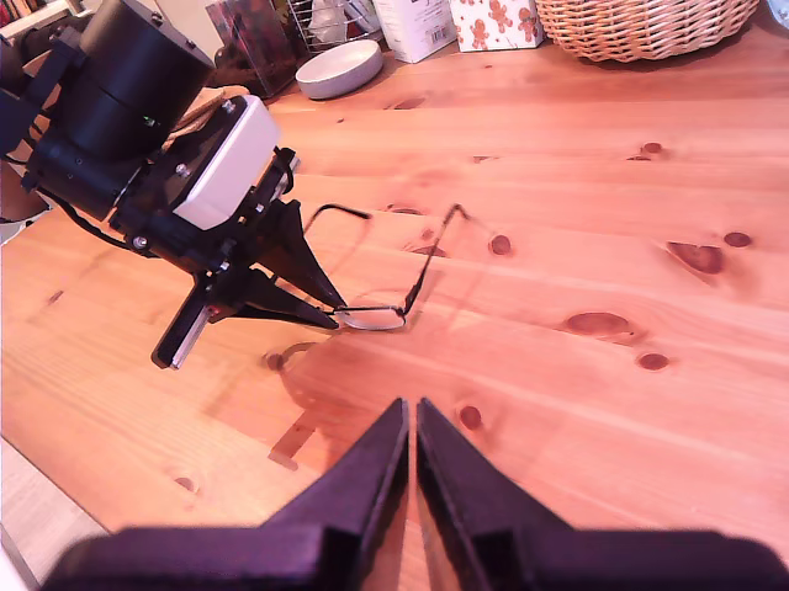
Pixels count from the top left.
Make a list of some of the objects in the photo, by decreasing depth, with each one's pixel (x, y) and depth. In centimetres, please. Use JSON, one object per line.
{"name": "metal wire basket", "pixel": [359, 24], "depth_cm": 84.7}
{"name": "white round dish", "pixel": [342, 69], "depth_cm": 80.0}
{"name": "white cardboard box", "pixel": [413, 30], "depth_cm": 74.7}
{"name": "gingerbread print box", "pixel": [481, 25], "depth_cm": 69.7}
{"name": "wicker basket", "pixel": [594, 30], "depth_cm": 55.0}

